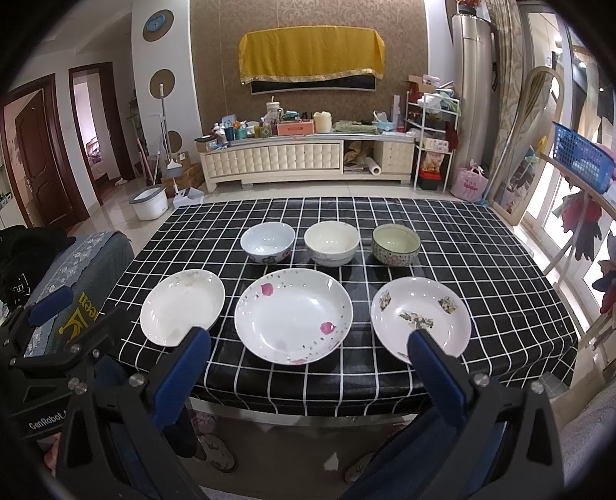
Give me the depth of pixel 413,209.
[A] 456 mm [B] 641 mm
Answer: B
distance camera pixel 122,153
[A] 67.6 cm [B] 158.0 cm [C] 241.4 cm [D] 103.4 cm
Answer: C
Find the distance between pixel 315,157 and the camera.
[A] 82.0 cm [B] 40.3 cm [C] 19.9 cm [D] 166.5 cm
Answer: D
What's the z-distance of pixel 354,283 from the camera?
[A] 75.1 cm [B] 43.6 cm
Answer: B
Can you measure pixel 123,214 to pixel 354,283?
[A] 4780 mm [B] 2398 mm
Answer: B
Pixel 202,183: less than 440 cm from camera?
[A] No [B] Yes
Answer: B
